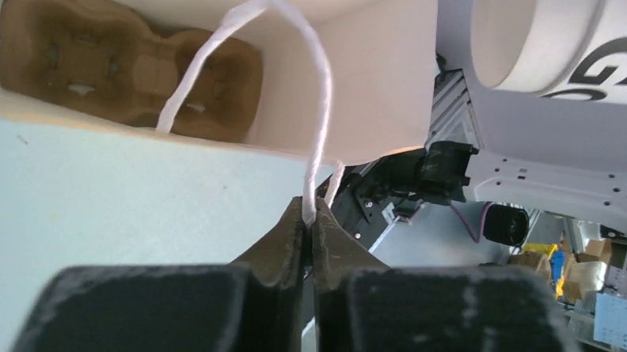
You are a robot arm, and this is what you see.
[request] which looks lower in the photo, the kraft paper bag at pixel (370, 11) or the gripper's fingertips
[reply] The gripper's fingertips.
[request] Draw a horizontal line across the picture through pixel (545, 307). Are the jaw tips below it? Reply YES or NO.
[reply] NO.
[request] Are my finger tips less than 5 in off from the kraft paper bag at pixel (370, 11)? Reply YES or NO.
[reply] NO.
